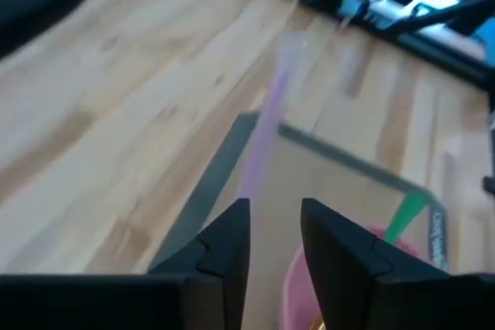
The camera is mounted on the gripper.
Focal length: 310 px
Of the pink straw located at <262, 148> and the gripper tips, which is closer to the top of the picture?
The pink straw located at <262, 148>.

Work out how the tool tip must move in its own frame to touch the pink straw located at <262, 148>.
0.5 centimeters to the right / 6.5 centimeters down / 28.3 centimeters forward.

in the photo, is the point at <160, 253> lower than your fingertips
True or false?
True.

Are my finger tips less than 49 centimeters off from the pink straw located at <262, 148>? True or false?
True.

